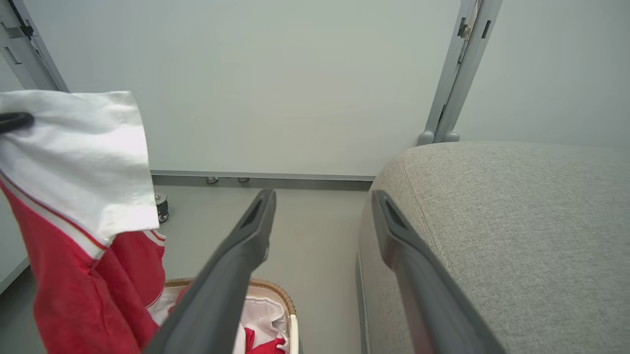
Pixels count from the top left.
distance from camera to the point at (x=430, y=48): 21.0 inches
measured depth of the lifted garment at (x=78, y=162): 7.0 inches
the seat at (x=517, y=221) camera range: 9.4 inches
the point at (x=314, y=132)-the point at (x=280, y=319) closer to camera: the point at (x=280, y=319)
the point at (x=222, y=75) distance from lens: 22.8 inches
direct distance the point at (x=430, y=48)–the point at (x=222, y=75): 19.2 inches
camera-to-point at (x=465, y=208) distance: 10.5 inches
the point at (x=440, y=44) z-depth: 20.8 inches
